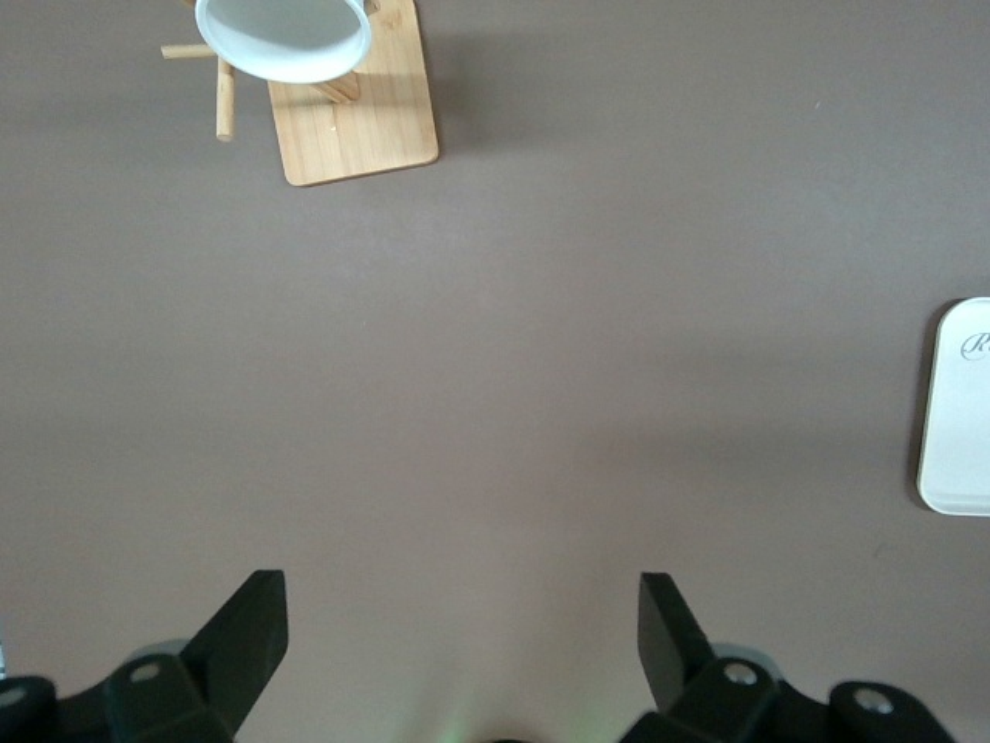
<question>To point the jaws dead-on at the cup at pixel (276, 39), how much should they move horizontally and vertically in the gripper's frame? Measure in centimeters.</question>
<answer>13.2 centimeters to the left, 25.7 centimeters up.</answer>
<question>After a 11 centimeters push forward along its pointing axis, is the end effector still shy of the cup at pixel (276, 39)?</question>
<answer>Yep.</answer>
